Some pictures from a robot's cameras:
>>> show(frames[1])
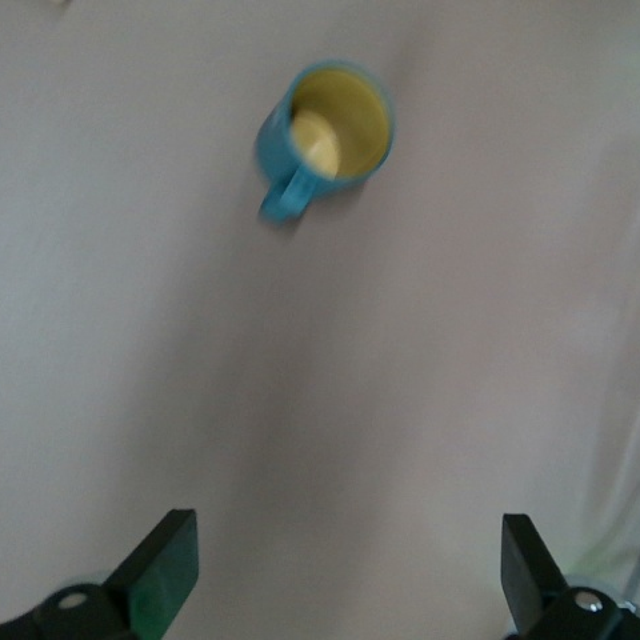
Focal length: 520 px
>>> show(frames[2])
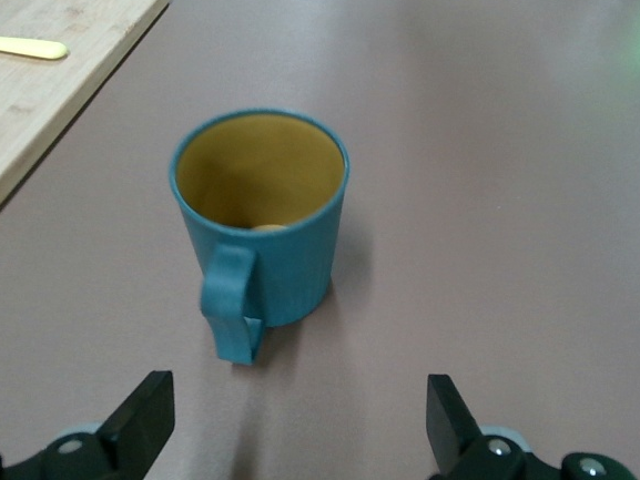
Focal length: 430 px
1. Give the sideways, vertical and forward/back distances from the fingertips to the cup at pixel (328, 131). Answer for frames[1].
left by 3.7 cm, up by 20.2 cm, forward by 29.0 cm
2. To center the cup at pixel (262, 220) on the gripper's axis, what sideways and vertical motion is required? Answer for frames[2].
left by 3.3 cm, up by 5.1 cm
